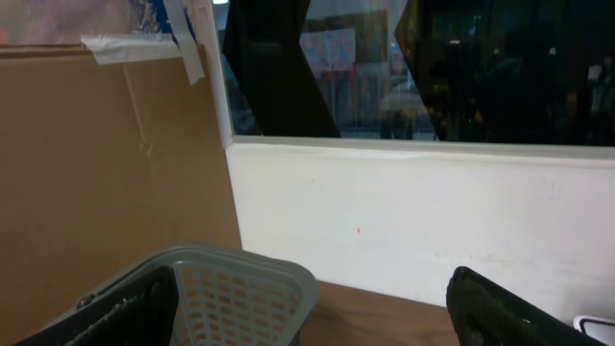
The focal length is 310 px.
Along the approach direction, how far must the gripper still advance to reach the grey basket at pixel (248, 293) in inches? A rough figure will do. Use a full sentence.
Depth-wise, along the approach, the grey basket lies in front of the fingers by 11 inches.
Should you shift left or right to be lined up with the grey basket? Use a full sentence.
To center on the grey basket, the arm must translate left.
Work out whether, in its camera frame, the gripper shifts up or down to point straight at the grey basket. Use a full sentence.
In the wrist camera image, pointing straight at the grey basket requires the gripper to move down.
